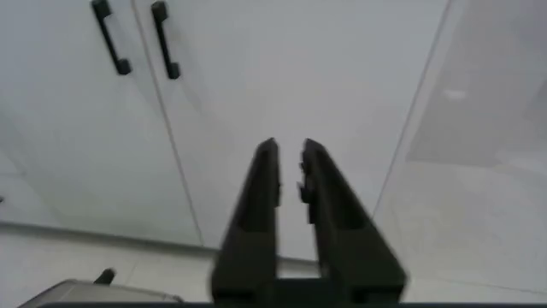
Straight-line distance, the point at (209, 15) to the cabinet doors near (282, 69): 11.4cm.
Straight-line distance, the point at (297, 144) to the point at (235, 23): 20.3cm.
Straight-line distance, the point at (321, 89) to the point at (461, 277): 68.1cm.
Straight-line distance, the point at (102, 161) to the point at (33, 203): 34.5cm.
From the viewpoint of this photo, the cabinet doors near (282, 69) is 37.7cm away.
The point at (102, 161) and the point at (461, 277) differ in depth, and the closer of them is the point at (102, 161).
